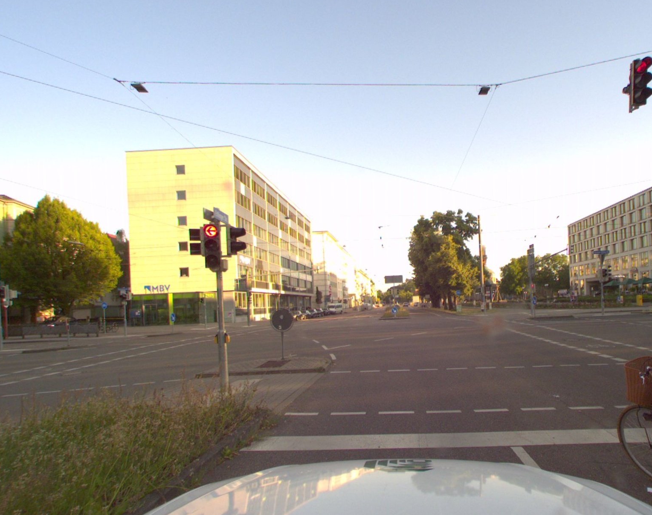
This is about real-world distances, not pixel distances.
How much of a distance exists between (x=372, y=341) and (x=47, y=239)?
158 ft

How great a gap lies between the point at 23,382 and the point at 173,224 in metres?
47.4

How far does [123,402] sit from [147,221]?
57.5 metres

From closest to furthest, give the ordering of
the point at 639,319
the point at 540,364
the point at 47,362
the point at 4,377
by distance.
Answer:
the point at 540,364 → the point at 4,377 → the point at 47,362 → the point at 639,319

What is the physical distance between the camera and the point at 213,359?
14.2 m

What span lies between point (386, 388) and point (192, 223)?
53.5m

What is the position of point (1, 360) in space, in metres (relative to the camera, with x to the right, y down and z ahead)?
(-13.11, 4.36, 19.24)

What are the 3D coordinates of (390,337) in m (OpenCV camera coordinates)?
(3.00, 3.53, 17.88)

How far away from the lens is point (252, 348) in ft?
55.4

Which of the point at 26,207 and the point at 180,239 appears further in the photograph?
the point at 26,207

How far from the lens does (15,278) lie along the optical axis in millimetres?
48479

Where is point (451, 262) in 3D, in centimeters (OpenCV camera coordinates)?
(1784, 69, 5587)

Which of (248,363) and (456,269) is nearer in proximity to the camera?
(248,363)

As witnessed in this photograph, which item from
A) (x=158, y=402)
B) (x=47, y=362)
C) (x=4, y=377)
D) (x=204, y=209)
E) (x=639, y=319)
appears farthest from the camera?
(x=639, y=319)

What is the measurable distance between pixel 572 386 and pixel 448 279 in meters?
50.6

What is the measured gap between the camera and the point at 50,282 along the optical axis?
50.1m

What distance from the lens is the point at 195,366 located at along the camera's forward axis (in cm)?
1298

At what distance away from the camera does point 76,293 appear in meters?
52.0

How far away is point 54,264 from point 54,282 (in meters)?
2.07

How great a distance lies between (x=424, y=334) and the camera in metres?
19.0

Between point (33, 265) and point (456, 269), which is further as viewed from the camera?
point (456, 269)

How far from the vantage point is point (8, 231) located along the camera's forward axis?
59.0 m

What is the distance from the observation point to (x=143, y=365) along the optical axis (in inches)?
565
